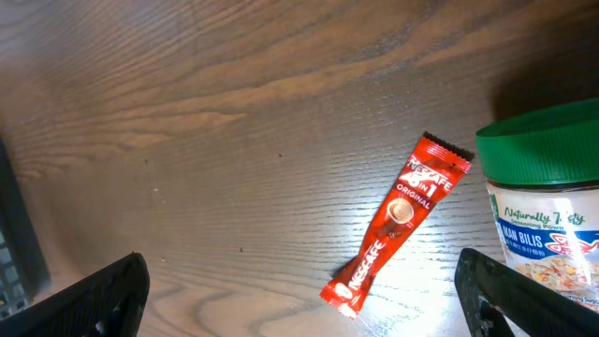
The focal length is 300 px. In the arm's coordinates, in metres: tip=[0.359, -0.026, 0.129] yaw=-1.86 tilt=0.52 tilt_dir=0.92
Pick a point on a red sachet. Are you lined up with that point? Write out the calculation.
Red sachet: at (435, 168)
Where the gripper would land: (391, 173)
Gap right in the image ≈ 0.029 m
Gap up in the image ≈ 0.009 m
Image right, in the arm's axes = (cos(yaw), sin(yaw)) = (cos(-1.86), sin(-1.86)) = (-0.285, -0.958)
Image up, in the arm's axes = (-sin(yaw), cos(yaw)) = (0.958, -0.285)
Move = gap right × image right + gap up × image up = 0.029 × (-0.285, -0.958) + 0.009 × (0.958, -0.285) = (0.000, -0.030) m
Target = tip + move = (0.359, -0.026) + (0.000, -0.030) = (0.359, -0.056) m
Length of the move = √(0.000² + (-0.030)²) = 0.030 m
Lined up (within 0.02 m)? 0.030 ≥ 0.02, so no
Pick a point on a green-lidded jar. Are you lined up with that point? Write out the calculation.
Green-lidded jar: at (537, 146)
Where the gripper would land: (391, 173)
Gap right in the image ≈ 0.067 m
Gap up in the image ≈ 0.037 m
Image right, in the arm's axes = (cos(yaw), sin(yaw)) = (cos(-1.86), sin(-1.86)) = (-0.285, -0.958)
Image up, in the arm's axes = (-sin(yaw), cos(yaw)) = (0.958, -0.285)
Move = gap right × image right + gap up × image up = 0.067 × (-0.285, -0.958) + 0.037 × (0.958, -0.285) = (0.016, -0.075) m
Target = tip + move = (0.359, -0.026) + (0.016, -0.075) = (0.375, -0.101) m
Length of the move = √(0.016² + (-0.075)²) = 0.077 m
Lined up (within 0.02 m)? 0.077 ≥ 0.02, so no
